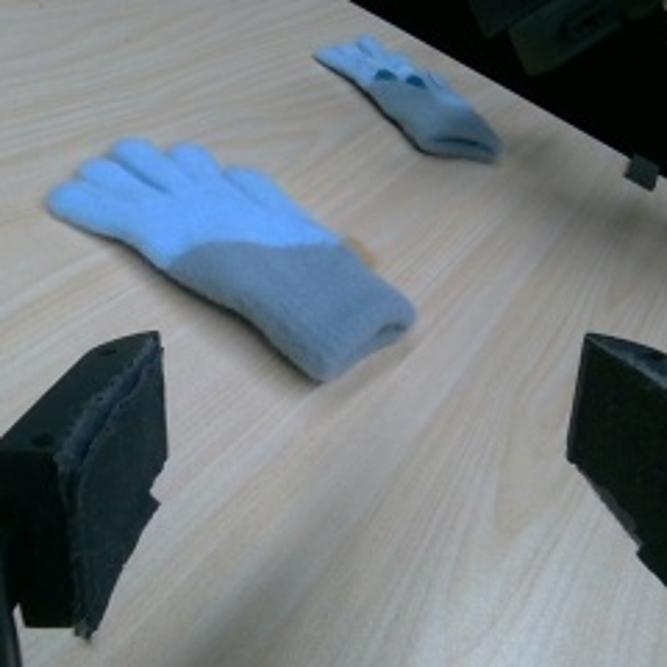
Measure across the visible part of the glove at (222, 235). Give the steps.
Actual size ≈ 13.2 cm
Endpoints: (101, 159), (390, 341)
Size in pixels = sqrt((390 - 101)^2 + (341 - 159)^2) = 342 px
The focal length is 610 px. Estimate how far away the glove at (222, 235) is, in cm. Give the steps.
Depth = focal length * actual size / size in pixels = 610 * 13.2 / 342 = 23.5 cm
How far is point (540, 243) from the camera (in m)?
0.306
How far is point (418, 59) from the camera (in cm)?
43.7
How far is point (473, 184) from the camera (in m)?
0.327
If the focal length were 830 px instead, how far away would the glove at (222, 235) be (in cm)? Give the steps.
Depth = focal length * actual size / size in pixels = 830 * 13.2 / 342 = 32.0 cm
